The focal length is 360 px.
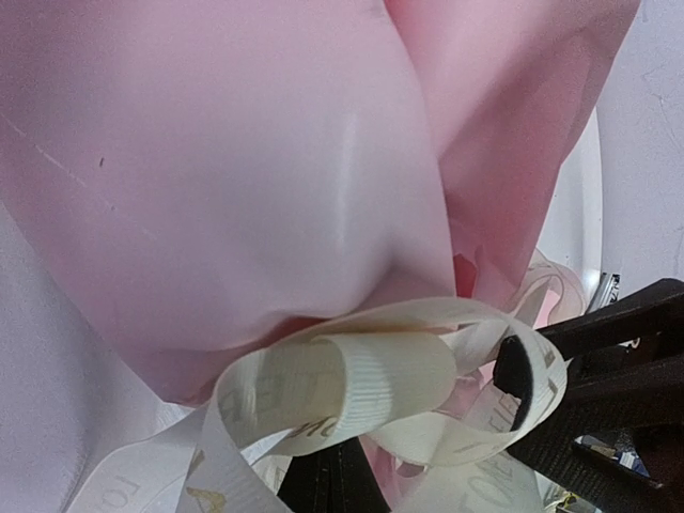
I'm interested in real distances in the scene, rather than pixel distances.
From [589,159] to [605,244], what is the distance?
20.1 centimetres

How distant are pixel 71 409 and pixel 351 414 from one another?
88 millimetres

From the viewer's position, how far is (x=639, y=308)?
0.288ft

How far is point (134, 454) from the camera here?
8.8 centimetres

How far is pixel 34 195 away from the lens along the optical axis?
7.0 cm

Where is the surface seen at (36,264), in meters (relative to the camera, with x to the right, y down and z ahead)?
(-0.080, 0.004, 0.076)

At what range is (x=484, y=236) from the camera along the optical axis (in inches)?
3.89

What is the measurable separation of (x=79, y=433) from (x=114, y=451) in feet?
0.042

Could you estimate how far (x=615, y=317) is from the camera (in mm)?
90

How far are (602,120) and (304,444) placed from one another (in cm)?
61.9

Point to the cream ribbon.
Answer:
(386,374)

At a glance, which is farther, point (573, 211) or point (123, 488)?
point (573, 211)

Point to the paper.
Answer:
(235, 161)

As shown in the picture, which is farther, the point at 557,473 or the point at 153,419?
the point at 153,419

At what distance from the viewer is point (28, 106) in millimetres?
67

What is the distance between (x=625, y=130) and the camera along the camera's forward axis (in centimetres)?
41.8

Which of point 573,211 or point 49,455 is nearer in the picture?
point 49,455

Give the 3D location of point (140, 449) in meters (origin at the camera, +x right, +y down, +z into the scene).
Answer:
(-0.058, 0.061, 0.088)

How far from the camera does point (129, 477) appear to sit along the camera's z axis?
8.8 centimetres
